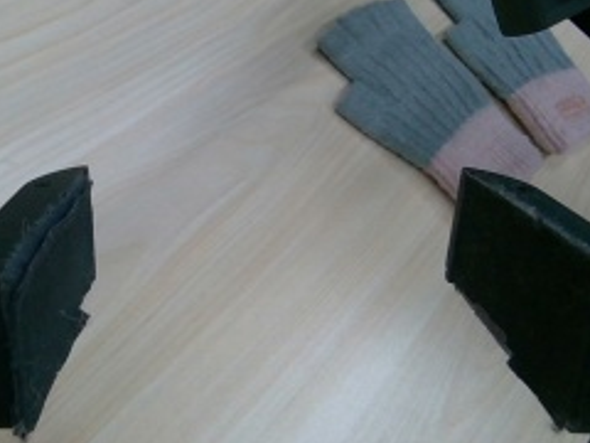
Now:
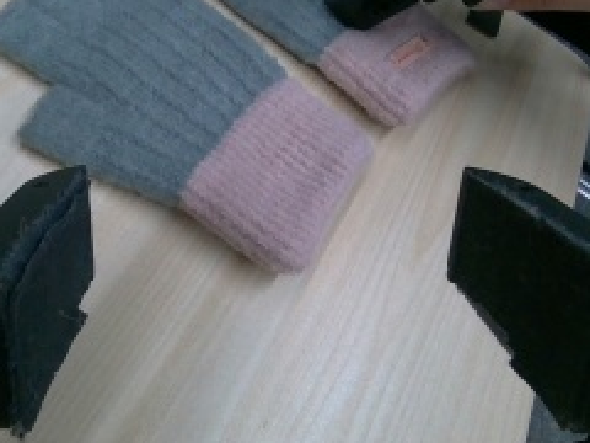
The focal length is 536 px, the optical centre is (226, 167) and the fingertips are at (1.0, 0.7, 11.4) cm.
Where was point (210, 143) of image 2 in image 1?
[447, 135]
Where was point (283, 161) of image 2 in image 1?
[490, 155]
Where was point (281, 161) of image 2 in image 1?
[489, 155]
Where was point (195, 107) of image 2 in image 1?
[438, 111]
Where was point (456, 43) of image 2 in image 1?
out of view
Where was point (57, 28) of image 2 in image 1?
[358, 46]
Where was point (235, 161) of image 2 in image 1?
[462, 148]
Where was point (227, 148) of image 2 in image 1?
[457, 140]
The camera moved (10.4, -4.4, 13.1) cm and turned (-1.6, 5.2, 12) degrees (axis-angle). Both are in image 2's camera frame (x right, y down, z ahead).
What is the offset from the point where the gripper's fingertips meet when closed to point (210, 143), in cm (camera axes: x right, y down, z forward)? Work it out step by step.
Same point in image 1: (447, 135)
Lens distortion: small
Corrected for the turn = (447, 135) rotated by (1.6, -5.2, -12) degrees = (380, 82)
Shift in x = 380 - 210 = 170 px
Pixels from centre = 380 - 226 = 154 px
Depth = (focal length * move right - pixels from centre * move ahead) / shift = (536 * 10.4 - 154 * 13.1) / 170 = (5574.4 - 2017.4) / 170 = 3557 / 170 = 20.9 cm
Right of the camera = (x - centre x) * depth / focal length = (210 - 226) * 20.9 / 536 = -0.6 cm
Down from the camera = (y - centre y) * depth / focal length = (143 - 167) * 20.9 / 536 = -0.9 cm
From the fingertips = (right, down, depth) - fingertips = (-0.6, -0.9, 20.9) - (1.0, 0.7, 11.4) = (-1.6, -1.6, 9.5) cm
Between the fingers? no
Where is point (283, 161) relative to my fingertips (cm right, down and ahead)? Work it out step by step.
Same point in image 1: (490, 155)
Lens distortion: small
Corrected for the turn = (490, 155) rotated by (1.6, -5.2, -12) degrees = (423, 93)
Shift in x = 423 - 283 = 140 px
Pixels from centre = 423 - 226 = 197 px
Depth = (focal length * move right - pixels from centre * move ahead) / shift = (536 * 10.4 - 197 * 13.1) / 140 = (5574.4 - 2580.7) / 140 = 2993.7 / 140 = 21.4 cm
Right of the camera = (x - centre x) * depth / focal length = (283 - 226) * 21.4 / 536 = 2.3 cm
Down from the camera = (y - centre y) * depth / focal length = (161 - 167) * 21.4 / 536 = -0.2 cm
From the fingertips = (right, down, depth) - fingertips = (2.3, -0.2, 21.4) - (1.0, 0.7, 11.4) = (1.3, -0.9, 10.0) cm
Between the fingers? no
